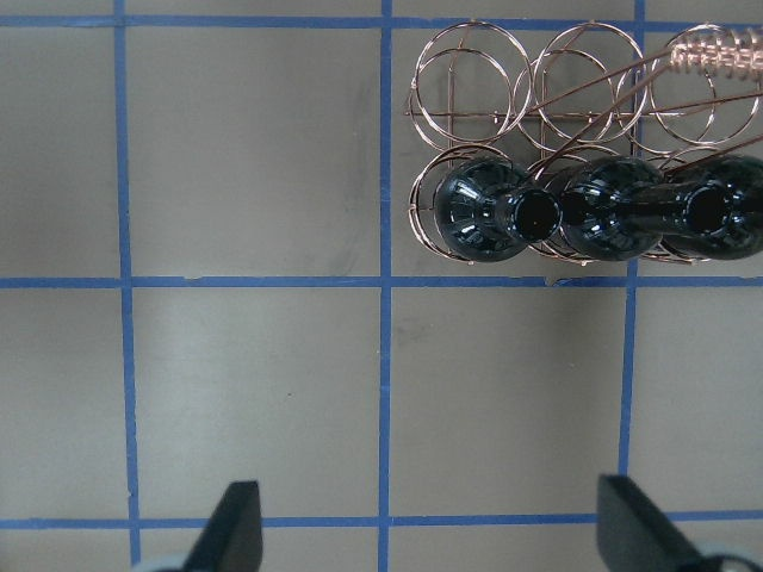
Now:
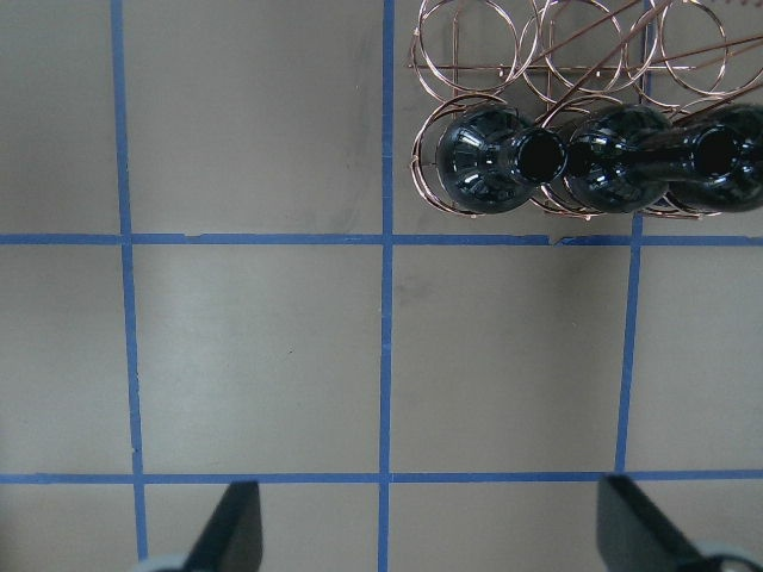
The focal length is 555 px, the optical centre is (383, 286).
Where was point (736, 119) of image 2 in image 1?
[726, 170]
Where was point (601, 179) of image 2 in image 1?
[595, 228]
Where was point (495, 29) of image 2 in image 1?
[489, 75]
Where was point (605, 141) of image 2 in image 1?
[599, 192]
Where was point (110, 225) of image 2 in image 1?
[110, 269]
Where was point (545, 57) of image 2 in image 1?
[539, 109]
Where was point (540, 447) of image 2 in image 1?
[540, 489]
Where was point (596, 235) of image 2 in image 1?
[592, 276]
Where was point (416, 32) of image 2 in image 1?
[413, 86]
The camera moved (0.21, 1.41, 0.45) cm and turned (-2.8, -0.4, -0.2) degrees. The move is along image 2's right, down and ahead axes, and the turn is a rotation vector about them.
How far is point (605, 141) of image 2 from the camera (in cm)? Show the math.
Match in image 1: (599, 192)
Lens distortion: small
Without the rotation = (599, 192) rotated by (2.8, 0.4, 0.2) degrees = (606, 164)
Disparity in y = 164 - 141 = 23 px
Pixels from centre = 164 - 286 = -122 px
Depth = (focal length * move down - pixels from centre * move ahead) / disparity = (555 * 1.41 - (-122) * 0.45) / 23 = (782.55 - (-54.9)) / 23 = 837.45 / 23 = 36.4 cm
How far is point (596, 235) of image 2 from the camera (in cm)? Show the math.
Match in image 1: (592, 276)
Lens distortion: small
Without the rotation = (592, 276) rotated by (2.8, 0.4, 0.2) degrees = (597, 250)
Disparity in y = 250 - 235 = 15 px
Pixels from centre = 250 - 286 = -36 px
Depth = (focal length * move down - pixels from centre * move ahead) / disparity = (555 * 1.41 - (-36) * 0.45) / 15 = (782.55 - (-16.2)) / 15 = 798.75 / 15 = 53.2 cm
